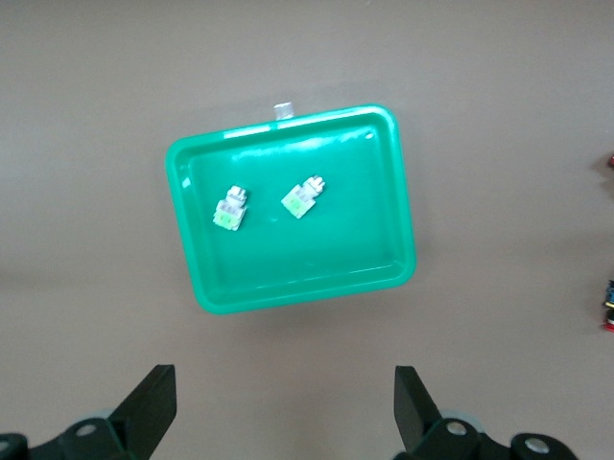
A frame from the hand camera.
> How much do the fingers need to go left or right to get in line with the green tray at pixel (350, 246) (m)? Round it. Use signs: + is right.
0.07
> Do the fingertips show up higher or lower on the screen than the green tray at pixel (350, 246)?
Lower.
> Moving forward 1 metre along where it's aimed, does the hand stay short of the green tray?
No.
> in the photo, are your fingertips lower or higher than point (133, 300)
Lower.
